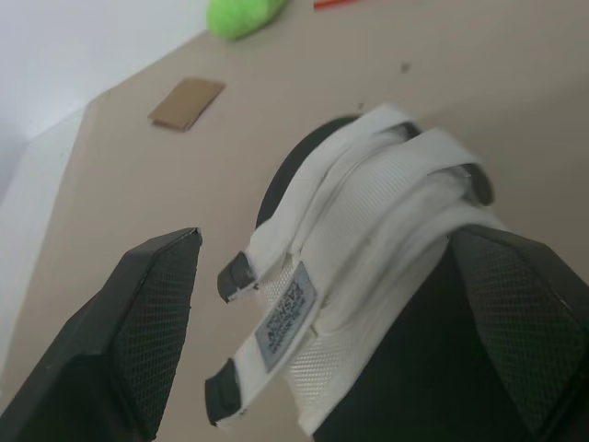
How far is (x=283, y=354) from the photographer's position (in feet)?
0.36

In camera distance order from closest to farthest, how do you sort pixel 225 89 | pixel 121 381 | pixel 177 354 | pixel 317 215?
pixel 121 381, pixel 177 354, pixel 317 215, pixel 225 89

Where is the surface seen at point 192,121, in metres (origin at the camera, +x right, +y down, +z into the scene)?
(-0.091, -0.087, 0.320)

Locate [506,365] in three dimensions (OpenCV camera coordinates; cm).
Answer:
(4.5, 3.1, 7.7)

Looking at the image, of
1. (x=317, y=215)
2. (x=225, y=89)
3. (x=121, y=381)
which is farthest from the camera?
(x=225, y=89)

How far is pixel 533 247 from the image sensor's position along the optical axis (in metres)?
0.08

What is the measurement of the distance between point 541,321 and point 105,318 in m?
0.08

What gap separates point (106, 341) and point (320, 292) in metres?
0.07

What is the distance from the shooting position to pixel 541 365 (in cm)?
6.5

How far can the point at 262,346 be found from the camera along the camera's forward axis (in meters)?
0.12

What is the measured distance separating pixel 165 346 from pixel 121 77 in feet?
1.73

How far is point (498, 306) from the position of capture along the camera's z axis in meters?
0.08

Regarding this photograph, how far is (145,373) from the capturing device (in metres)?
0.07

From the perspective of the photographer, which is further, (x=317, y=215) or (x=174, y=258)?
(x=317, y=215)

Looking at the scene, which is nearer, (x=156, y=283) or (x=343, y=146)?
(x=156, y=283)

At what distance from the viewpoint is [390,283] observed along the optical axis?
0.331 ft

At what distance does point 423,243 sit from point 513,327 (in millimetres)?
30

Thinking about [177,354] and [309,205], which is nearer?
[177,354]

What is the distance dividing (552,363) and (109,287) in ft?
0.27

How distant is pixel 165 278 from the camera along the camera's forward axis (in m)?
0.08

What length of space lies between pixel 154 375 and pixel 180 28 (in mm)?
482

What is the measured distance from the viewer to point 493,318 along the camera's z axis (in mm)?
81

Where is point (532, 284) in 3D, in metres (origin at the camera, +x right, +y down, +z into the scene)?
(0.045, 0.012, 0.068)
